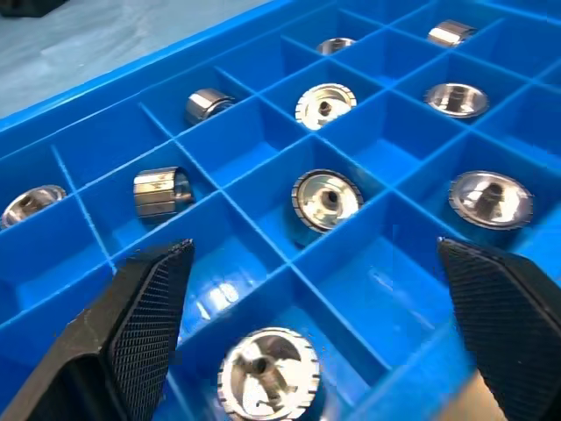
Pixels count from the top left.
is the camera less than 40 cm away from point [344, 287]
(Y/N)
Y
Between point [417, 191] and point [263, 13], how much farther out is the latter? In centimetres, please. Answer in a sentence.
It's 6.1 cm deeper.
Check whether the distance from the camera to point [452, 108] is below 43 cm. (Y/N)
Y
